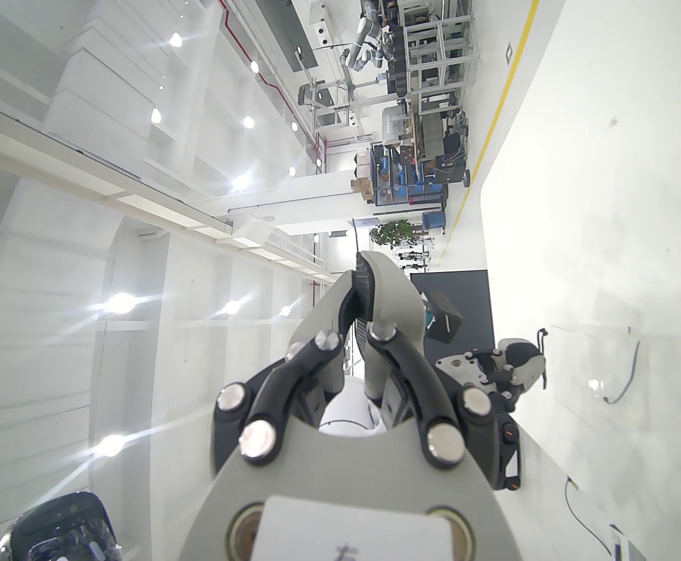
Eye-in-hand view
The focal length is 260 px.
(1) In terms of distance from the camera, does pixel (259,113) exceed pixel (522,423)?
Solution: yep
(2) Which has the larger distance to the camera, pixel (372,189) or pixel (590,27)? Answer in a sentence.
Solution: It would be pixel (372,189).
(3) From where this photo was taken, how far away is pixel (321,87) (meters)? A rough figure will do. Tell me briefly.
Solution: Looks like 4.9 metres.
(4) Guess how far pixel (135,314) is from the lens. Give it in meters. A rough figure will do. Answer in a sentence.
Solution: The camera is 2.8 metres from pixel (135,314).
